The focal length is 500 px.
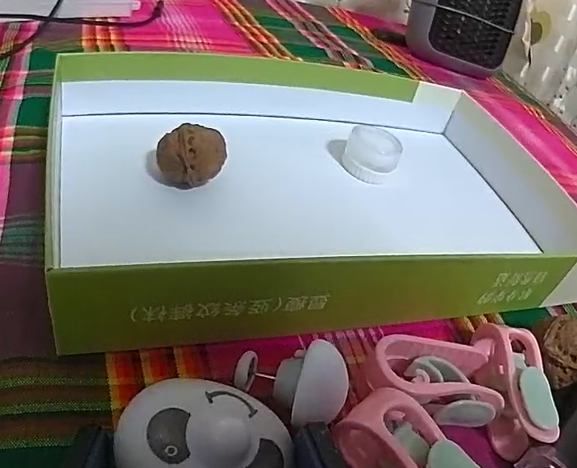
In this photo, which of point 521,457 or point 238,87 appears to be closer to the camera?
point 521,457

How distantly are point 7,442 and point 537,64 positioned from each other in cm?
85.0

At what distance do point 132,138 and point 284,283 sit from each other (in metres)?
0.12

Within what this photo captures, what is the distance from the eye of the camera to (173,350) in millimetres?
143

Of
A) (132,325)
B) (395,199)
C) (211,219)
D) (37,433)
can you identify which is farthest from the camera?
(395,199)

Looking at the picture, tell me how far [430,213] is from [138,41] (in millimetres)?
234

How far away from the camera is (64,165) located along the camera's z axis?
0.641ft

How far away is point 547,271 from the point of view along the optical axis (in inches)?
7.37

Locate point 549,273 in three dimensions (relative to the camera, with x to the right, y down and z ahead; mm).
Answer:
(111, 12, 189)

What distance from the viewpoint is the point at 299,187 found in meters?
0.22

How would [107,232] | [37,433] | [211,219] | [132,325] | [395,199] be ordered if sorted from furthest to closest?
1. [395,199]
2. [211,219]
3. [107,232]
4. [132,325]
5. [37,433]

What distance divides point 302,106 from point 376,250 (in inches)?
4.11

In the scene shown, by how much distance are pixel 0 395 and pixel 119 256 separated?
0.07 meters

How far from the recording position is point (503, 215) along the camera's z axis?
26.4 cm

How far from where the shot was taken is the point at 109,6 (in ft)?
1.18

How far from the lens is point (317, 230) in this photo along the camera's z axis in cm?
20.4

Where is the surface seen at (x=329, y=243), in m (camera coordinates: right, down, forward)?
(0.016, 0.004, 0.200)

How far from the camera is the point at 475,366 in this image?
0.516 ft

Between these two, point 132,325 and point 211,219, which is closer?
point 132,325

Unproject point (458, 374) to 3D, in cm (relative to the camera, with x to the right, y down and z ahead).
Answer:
(5.7, 4.3, 15.1)

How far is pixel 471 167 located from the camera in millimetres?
294

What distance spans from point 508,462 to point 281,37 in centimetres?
36.5

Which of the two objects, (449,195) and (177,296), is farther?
(449,195)
